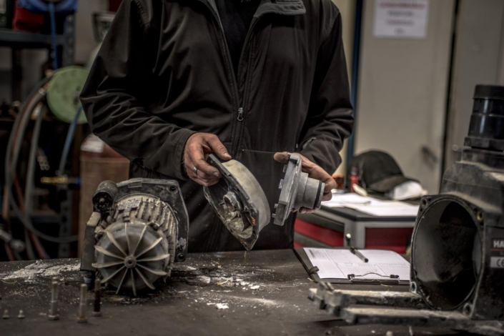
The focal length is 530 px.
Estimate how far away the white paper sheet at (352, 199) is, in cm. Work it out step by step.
Edges: (321, 203), (383, 201)
Physical span ≈ 27.2 cm
Apparent span = √((383 - 321)² + (203 - 201)²) = 62 px
Depth = focal length · physical span / apparent span = 530 · 27.2 / 62 = 232.5 cm
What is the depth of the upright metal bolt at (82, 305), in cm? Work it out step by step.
Edges: (82, 283), (82, 322)
Physical span ≈ 6.9 cm
Apparent span = 322 - 283 = 39 px
Depth = focal length · physical span / apparent span = 530 · 6.9 / 39 = 93.8 cm
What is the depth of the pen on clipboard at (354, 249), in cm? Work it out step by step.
Edges: (345, 234), (366, 262)
Physical span ≈ 9.6 cm
Apparent span = √((366 - 345)² + (262 - 234)²) = 35 px
Depth = focal length · physical span / apparent span = 530 · 9.6 / 35 = 145.4 cm
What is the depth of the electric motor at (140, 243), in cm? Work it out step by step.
Edges: (133, 178), (134, 295)
Physical span ≈ 24.3 cm
Apparent span = √((134 - 133)² + (295 - 178)²) = 117 px
Depth = focal length · physical span / apparent span = 530 · 24.3 / 117 = 110.1 cm
